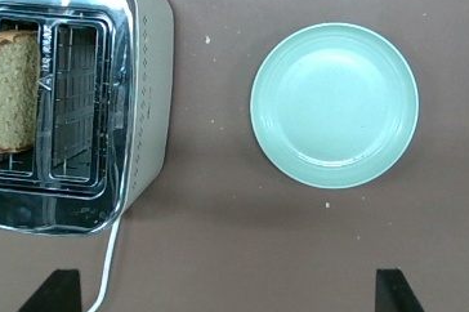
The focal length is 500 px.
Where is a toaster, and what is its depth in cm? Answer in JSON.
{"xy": [105, 26], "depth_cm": 42.9}
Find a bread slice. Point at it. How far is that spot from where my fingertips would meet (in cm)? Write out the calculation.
Where the fingertips would meet: pixel (230, 279), depth ≈ 16.4 cm
Bread slice: pixel (1, 71), depth ≈ 41.2 cm
Ahead = object depth - fingertip depth = 41.2 - 16.4 = 24.8 cm
Right of the fingertips ≈ -20.6 cm
Down from the fingertips ≈ -7.8 cm
Straight-line distance = sqrt(ahead^2 + right^2 + down^2) = sqrt(24.8^2 + (-20.6)^2 + (-7.8)^2) = 33.2 cm
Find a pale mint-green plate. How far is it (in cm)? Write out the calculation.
Location: (333, 110)
Opposite edges: (250, 105), (418, 105)
Span in the image = 418 - 250 = 168 px
Physical span ≈ 19.9 cm
Distance from the camera = focal length * physical span / span in the image = 500 * 19.9 / 168 = 59.2 cm
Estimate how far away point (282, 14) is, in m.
0.606
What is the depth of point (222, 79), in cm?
61.6
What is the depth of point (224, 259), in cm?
64.0
